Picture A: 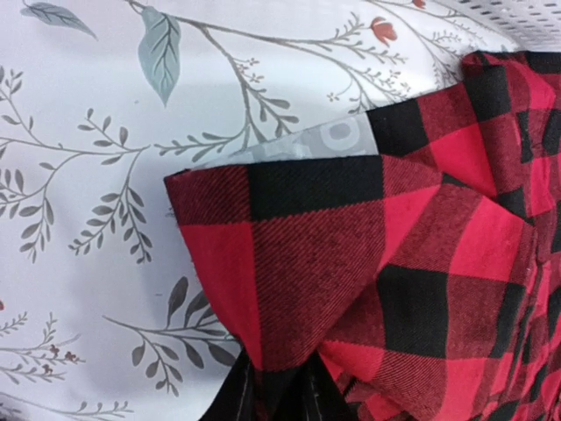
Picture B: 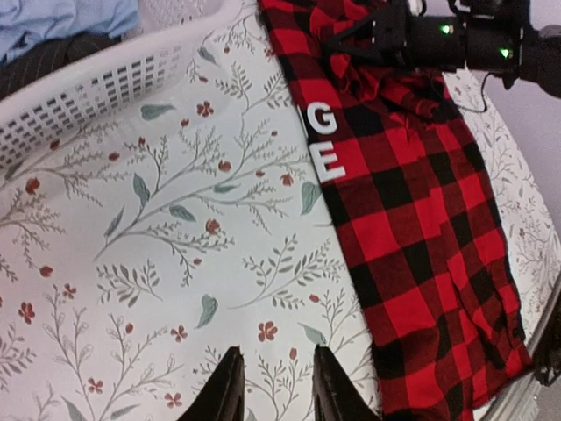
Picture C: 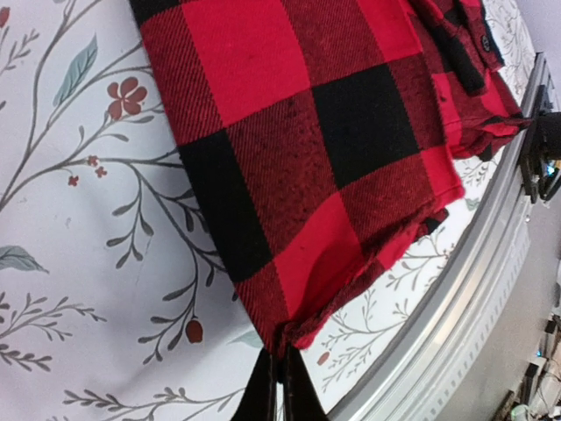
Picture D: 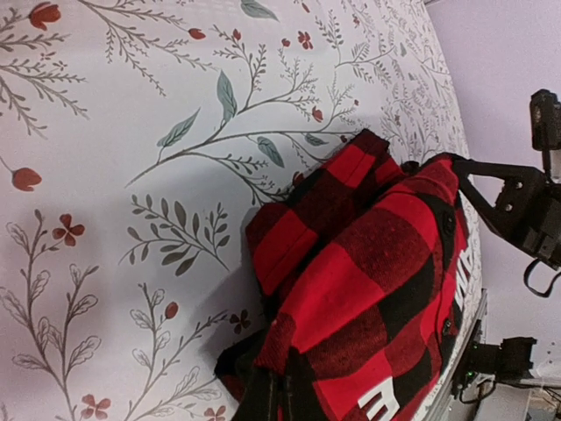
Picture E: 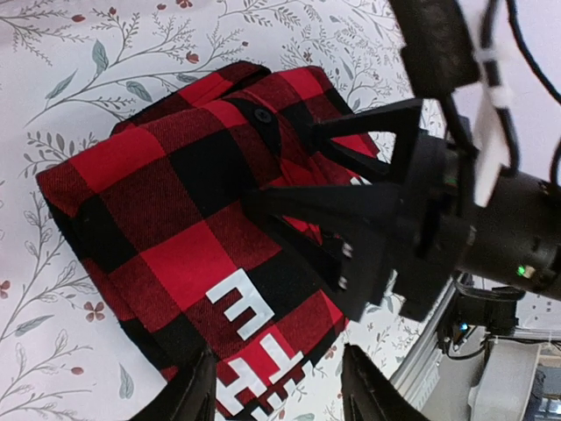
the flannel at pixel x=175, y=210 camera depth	0.143 m
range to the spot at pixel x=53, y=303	0.136 m
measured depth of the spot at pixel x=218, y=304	0.154 m
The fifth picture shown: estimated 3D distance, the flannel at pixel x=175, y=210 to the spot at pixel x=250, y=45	0.183 m
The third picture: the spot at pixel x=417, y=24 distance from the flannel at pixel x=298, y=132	0.112 m
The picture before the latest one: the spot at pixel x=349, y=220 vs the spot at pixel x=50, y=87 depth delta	0.074 m
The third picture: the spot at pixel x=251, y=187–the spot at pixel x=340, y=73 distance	0.058 m
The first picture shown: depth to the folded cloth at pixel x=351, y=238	0.075 m
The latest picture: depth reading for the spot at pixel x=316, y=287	0.189 m
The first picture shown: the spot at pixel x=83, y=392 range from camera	0.081 m
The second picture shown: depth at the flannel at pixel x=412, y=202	0.275 m
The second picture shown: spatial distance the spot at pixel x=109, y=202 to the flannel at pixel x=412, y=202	0.275 m
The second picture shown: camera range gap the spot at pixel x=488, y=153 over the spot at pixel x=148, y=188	0.153 m
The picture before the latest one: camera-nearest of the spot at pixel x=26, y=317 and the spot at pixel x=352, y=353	the spot at pixel x=26, y=317
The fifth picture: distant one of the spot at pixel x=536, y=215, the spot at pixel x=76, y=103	the spot at pixel x=76, y=103
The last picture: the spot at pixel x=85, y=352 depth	0.143 m
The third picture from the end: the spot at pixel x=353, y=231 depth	0.117 m
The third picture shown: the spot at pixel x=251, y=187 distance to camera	0.099 m
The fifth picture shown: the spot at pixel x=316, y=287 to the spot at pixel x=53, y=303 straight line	0.167 m
